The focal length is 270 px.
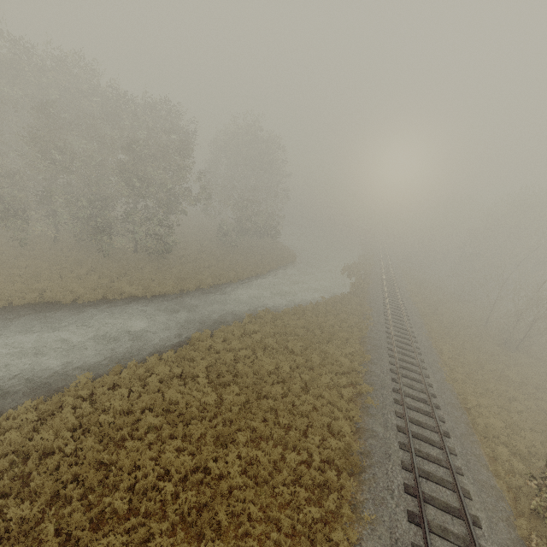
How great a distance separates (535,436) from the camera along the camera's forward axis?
14969mm

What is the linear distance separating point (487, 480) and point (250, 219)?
32.0 meters

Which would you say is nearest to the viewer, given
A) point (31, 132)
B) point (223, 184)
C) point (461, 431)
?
point (461, 431)

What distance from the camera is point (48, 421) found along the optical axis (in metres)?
9.52

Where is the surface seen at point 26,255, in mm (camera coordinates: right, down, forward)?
(-20087, -1492, 22203)

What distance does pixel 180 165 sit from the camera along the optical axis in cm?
2355

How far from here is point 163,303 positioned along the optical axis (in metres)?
20.8

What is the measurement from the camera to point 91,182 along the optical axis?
23.1 m

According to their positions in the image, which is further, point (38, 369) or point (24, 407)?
point (38, 369)

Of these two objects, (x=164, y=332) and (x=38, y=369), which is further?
(x=164, y=332)

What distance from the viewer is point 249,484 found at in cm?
955

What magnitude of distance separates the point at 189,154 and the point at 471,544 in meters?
28.5

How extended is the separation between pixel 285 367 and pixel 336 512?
7.12m

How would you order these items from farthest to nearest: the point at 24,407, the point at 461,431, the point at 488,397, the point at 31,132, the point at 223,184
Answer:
the point at 223,184 > the point at 31,132 > the point at 488,397 > the point at 461,431 > the point at 24,407

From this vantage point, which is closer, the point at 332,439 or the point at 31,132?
the point at 332,439

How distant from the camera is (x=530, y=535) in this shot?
9875 millimetres

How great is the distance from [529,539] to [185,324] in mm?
18691

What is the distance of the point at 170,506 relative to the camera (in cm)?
838

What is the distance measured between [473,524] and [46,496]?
535 inches

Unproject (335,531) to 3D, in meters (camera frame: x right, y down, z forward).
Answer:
(1.99, 8.30, 8.80)

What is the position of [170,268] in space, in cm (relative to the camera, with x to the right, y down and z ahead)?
(-1016, -46, 2698)
